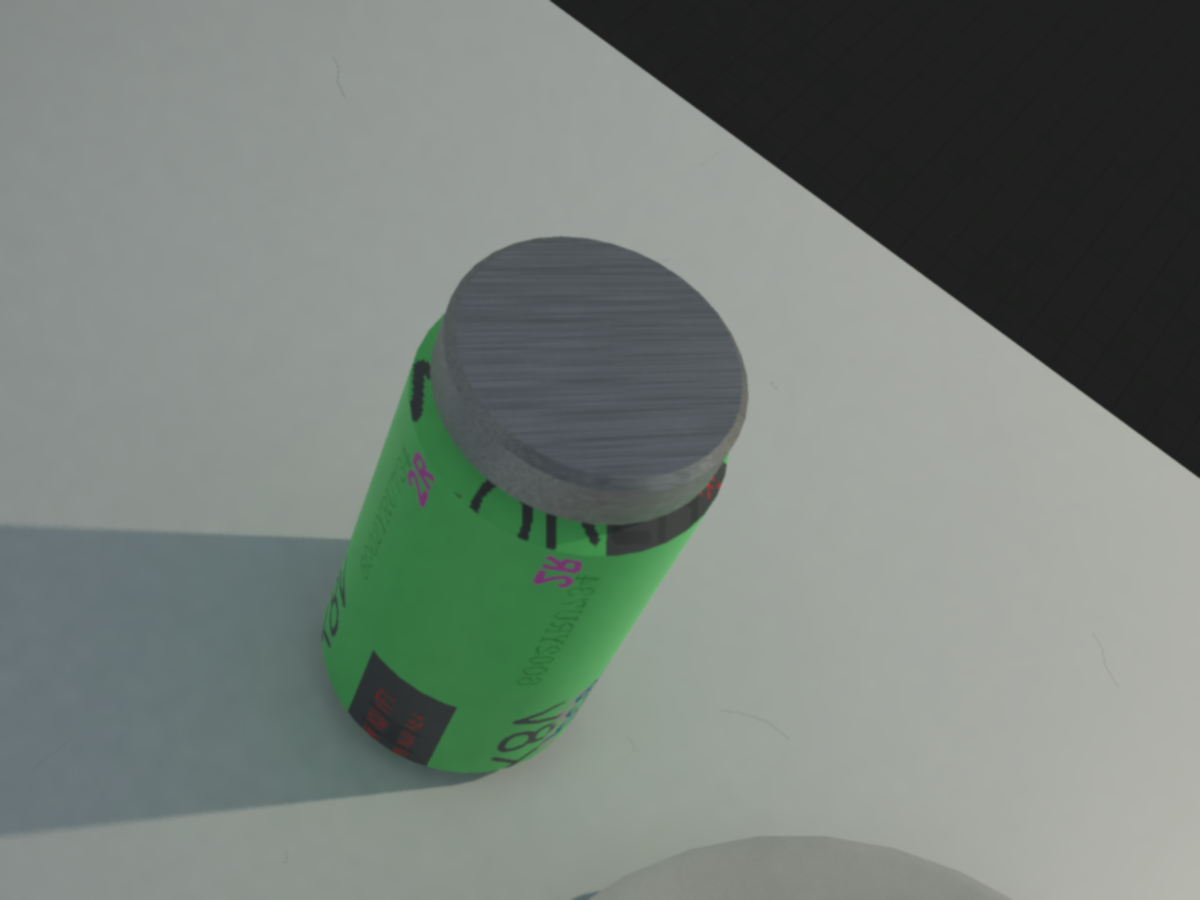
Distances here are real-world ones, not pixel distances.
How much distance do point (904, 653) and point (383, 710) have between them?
0.153 metres

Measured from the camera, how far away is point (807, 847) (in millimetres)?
403

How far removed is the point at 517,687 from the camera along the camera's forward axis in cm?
36.7

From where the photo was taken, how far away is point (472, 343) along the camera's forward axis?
0.318m

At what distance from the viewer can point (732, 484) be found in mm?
482

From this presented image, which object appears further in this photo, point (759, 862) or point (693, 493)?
point (759, 862)

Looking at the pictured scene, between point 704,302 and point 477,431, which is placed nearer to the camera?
point 477,431

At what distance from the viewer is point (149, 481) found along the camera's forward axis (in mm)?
427

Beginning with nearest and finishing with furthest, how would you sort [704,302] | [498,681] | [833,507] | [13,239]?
[704,302] → [498,681] → [13,239] → [833,507]

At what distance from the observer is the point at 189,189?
0.483 meters

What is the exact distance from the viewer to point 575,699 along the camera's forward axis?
0.389m

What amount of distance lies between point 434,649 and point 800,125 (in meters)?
1.478

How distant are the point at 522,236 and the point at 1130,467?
201 millimetres

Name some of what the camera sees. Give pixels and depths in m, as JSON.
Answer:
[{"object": "jar", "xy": [529, 499], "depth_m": 0.316}]

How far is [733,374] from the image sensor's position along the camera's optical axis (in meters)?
0.333

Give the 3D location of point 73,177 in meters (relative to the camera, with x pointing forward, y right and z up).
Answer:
(0.473, -0.145, 0.075)

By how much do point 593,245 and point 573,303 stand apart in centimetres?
1.7

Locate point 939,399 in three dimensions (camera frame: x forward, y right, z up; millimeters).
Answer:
(525, 104, 15)
